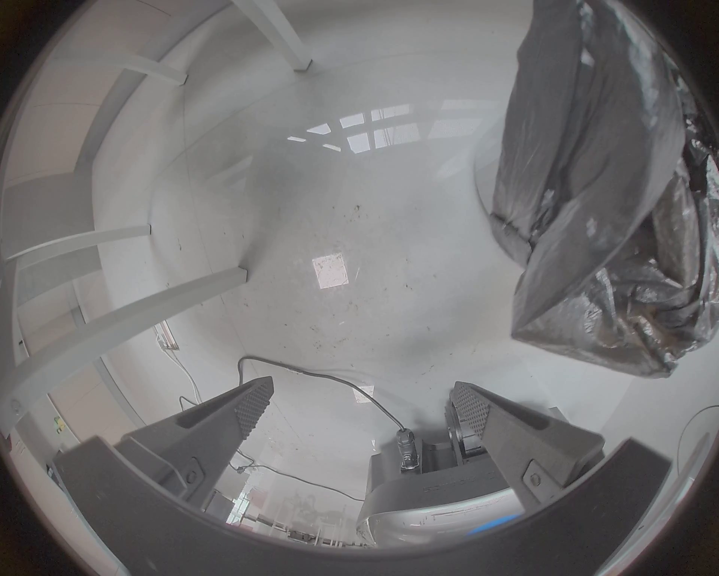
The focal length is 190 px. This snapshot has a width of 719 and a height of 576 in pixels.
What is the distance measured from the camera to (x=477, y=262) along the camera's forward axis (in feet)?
0.86

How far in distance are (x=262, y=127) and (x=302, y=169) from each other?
11.2cm

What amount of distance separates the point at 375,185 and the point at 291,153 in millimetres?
139

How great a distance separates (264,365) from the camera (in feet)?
1.24

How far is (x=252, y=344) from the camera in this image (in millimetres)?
365

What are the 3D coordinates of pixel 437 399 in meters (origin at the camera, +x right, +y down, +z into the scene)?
(0.158, 0.227, 0.347)

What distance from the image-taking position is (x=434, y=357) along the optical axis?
31.8 cm

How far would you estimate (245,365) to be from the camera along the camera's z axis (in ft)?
1.28

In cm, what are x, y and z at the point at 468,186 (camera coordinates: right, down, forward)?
(15.3, -14.3, 23.0)

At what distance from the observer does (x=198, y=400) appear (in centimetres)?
49.7

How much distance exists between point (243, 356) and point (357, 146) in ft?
1.51

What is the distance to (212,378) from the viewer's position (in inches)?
17.10

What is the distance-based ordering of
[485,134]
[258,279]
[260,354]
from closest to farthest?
[485,134] < [258,279] < [260,354]

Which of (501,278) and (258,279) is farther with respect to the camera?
(258,279)

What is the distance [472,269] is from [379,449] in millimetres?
501

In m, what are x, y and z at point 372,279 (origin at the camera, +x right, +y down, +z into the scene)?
(0.019, -0.013, 0.290)

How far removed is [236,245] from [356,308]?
9.41 inches

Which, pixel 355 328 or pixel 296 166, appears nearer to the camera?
pixel 296 166

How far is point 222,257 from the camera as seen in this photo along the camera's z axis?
31.3 centimetres

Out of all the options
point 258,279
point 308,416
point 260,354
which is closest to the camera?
point 258,279

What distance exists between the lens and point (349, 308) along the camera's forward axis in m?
0.31

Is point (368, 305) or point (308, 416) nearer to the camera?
point (368, 305)

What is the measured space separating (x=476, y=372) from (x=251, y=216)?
1.606ft
